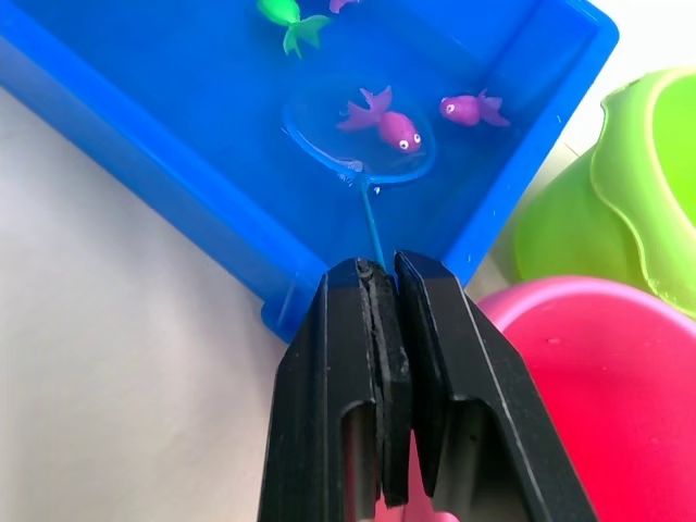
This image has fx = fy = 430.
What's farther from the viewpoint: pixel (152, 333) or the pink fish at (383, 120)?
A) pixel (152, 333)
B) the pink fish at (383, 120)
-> B)
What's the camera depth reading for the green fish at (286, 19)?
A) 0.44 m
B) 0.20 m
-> B)
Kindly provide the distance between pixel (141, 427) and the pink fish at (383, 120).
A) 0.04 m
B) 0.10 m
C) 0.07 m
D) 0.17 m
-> D)
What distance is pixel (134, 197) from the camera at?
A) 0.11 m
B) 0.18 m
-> B)
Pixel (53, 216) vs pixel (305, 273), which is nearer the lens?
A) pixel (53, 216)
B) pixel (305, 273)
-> B)
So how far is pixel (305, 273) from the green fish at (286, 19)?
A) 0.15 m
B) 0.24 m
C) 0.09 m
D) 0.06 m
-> A)
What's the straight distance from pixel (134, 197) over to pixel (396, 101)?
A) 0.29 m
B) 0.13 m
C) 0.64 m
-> B)
